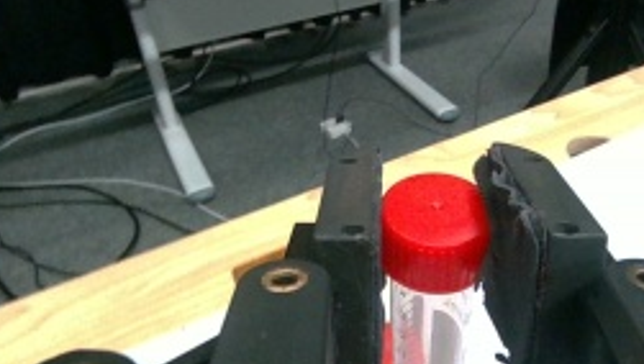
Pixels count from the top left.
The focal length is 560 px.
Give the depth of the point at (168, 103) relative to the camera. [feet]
5.4 feet
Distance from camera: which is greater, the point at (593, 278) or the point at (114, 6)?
the point at (114, 6)
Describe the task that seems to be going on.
The gripper seems to be grasping or handling a capped container over a table.
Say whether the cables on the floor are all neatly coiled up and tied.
No, the cables are strewn loosely across the floor.
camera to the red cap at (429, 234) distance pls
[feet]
0.3 feet
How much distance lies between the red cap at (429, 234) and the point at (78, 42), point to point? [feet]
6.9 feet
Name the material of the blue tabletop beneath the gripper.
The tabletop isn't blue; it is a light tan colour and looks like wood.
